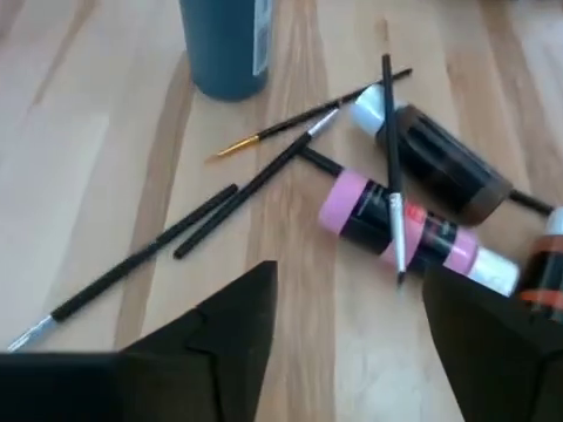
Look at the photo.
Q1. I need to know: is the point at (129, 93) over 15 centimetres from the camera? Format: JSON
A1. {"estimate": true}

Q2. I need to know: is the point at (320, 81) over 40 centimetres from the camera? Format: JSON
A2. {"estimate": false}

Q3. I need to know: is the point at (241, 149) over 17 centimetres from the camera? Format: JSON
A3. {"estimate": true}

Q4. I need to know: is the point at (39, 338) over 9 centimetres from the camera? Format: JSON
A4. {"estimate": true}

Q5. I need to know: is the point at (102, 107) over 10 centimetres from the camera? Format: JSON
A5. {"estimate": true}

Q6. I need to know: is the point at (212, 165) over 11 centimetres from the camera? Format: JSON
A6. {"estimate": true}

